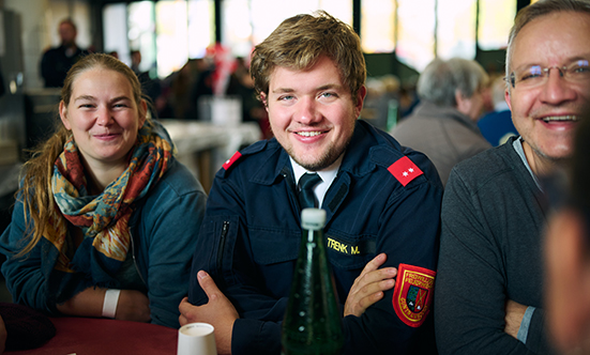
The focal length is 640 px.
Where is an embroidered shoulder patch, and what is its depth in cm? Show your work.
Location: (413, 294)
Opposite edges: (411, 326), (415, 266)
Size in the image = sqrt((415 - 411)^2 + (326 - 266)^2) = 60 px
Physical size: about 9.6 cm
Distance = focal length * physical size / size in the image = 640 * 9.6 / 60 = 102.4 cm
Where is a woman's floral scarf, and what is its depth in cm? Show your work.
Location: (102, 206)
Opposite edges: (61, 271), (155, 123)
Size in the image = sqrt((155 - 61)^2 + (271 - 123)^2) = 175 px
Physical size: about 33.4 cm
Distance = focal length * physical size / size in the image = 640 * 33.4 / 175 = 122.1 cm
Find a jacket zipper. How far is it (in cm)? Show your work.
Location: (222, 252)
Opposite edges: (218, 286), (225, 220)
Size in the image = sqrt((225 - 218)^2 + (286 - 220)^2) = 66 px
Physical size: about 11.8 cm
Distance = focal length * physical size / size in the image = 640 * 11.8 / 66 = 114.4 cm
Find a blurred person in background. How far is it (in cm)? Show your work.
Location: (447, 113)
Opposite edges: (442, 183), (459, 58)
Size in the image = sqrt((459 - 442)^2 + (183 - 58)^2) = 126 px
Physical size: about 37.0 cm
Distance = focal length * physical size / size in the image = 640 * 37.0 / 126 = 187.9 cm
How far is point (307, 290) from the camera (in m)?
0.797
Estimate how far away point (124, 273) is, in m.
1.253
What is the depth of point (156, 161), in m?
1.244
